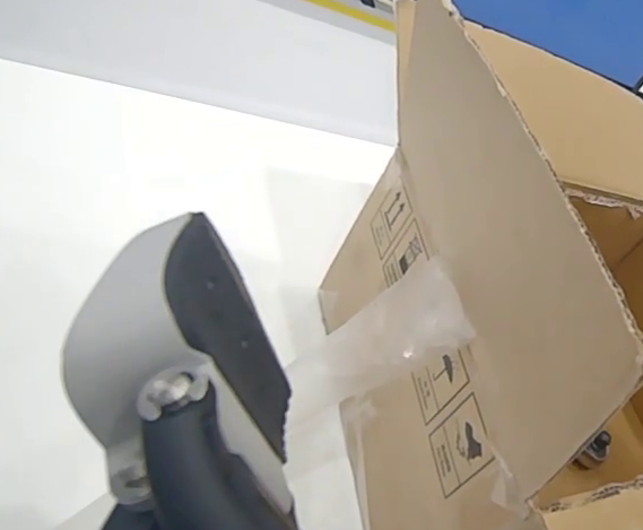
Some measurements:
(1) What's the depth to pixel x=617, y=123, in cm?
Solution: 45.2 cm
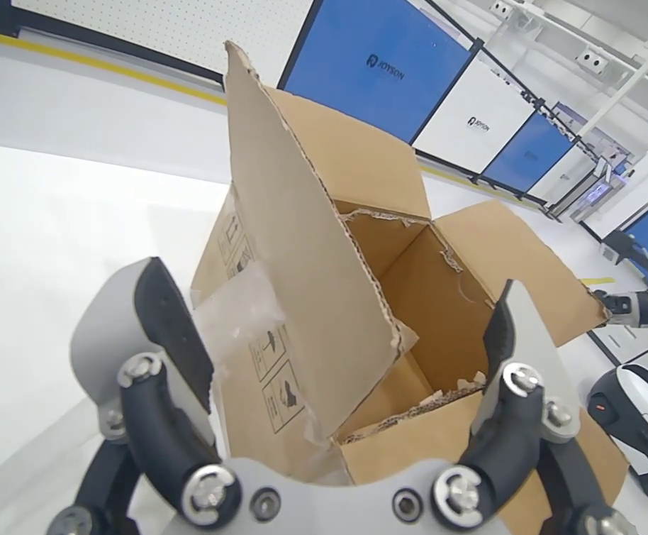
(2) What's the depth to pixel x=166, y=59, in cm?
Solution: 199.0 cm
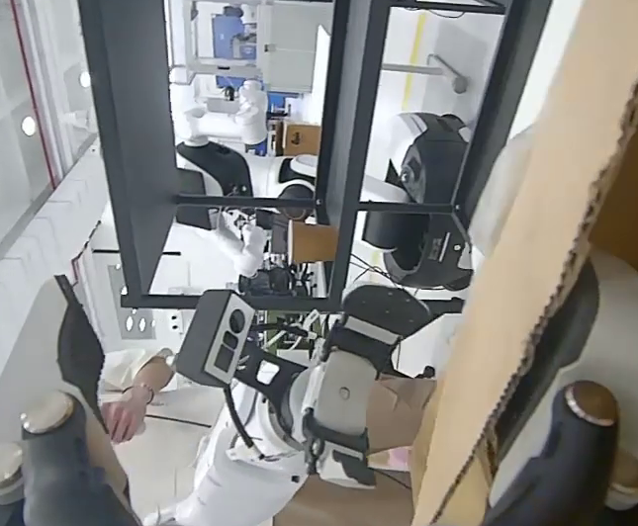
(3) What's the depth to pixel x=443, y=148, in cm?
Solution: 139.1 cm
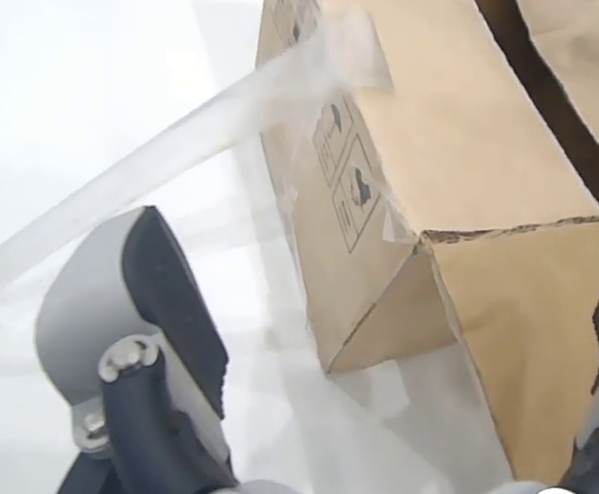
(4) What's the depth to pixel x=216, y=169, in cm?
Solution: 35.7 cm
